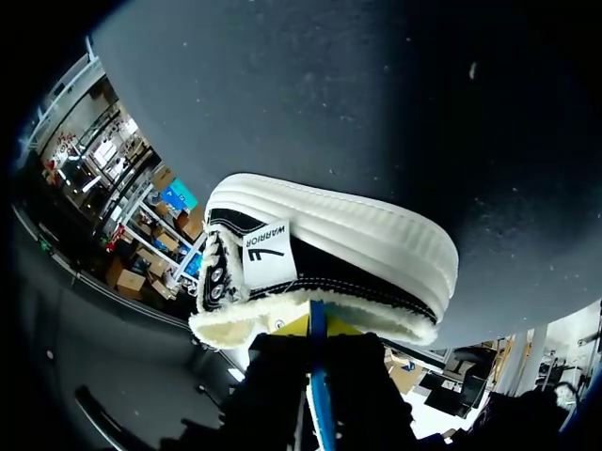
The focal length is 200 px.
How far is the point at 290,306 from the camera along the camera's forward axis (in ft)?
0.299

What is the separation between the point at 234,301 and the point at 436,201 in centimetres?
11.2

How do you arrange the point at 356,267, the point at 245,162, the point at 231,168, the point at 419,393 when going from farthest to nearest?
the point at 419,393 → the point at 231,168 → the point at 245,162 → the point at 356,267

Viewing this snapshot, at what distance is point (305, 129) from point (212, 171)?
173 millimetres

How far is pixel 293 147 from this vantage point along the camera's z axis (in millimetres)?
98

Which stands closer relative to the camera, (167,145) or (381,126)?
(381,126)

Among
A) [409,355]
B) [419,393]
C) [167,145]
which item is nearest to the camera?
[167,145]

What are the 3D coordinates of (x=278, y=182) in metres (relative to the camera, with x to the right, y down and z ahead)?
(-0.024, -0.039, 0.131)

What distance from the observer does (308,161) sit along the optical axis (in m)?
0.101

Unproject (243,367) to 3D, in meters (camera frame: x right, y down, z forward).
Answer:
(-1.432, 2.577, 3.197)

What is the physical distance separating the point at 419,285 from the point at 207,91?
6.31 inches

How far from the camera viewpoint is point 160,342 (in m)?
2.596

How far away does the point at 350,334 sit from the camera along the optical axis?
0.084 m

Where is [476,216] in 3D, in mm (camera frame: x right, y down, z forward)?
(68, -10, 62)

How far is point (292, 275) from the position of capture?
0.315ft

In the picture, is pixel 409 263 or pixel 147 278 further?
pixel 147 278

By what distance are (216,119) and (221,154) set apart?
47 millimetres

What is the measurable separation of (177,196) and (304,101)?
1518 millimetres

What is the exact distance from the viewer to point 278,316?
0.509 feet

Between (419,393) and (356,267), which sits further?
(419,393)

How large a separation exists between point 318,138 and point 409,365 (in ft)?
5.332

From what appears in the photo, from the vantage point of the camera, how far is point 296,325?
9.0cm

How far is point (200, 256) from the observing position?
282.1cm
